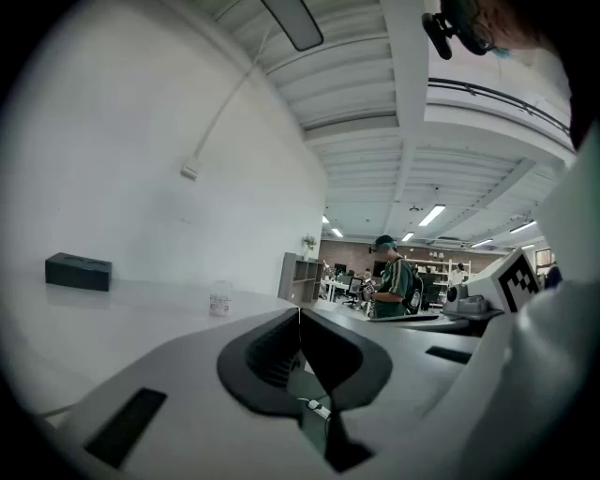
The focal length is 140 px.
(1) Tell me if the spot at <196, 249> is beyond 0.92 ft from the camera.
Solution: Yes.
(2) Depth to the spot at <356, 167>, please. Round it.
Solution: About 7 ft.
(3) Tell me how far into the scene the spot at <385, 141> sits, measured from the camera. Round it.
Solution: About 5 ft.
